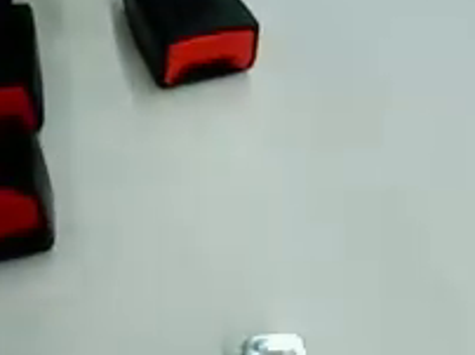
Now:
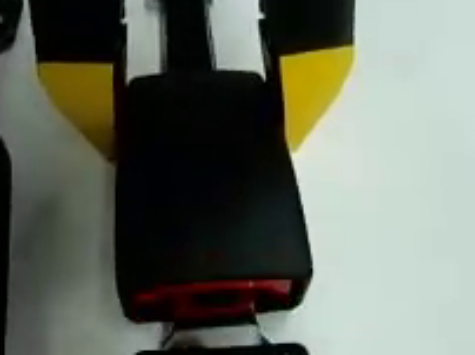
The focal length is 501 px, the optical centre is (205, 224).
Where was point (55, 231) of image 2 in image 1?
[55, 72]
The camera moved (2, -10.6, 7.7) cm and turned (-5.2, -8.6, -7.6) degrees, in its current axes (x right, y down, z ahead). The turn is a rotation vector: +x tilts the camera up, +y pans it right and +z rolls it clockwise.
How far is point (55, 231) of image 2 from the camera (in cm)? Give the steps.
Match in image 1: (55, 72)
Lens distortion: too large to triangulate
Depth ~ 15.5 cm
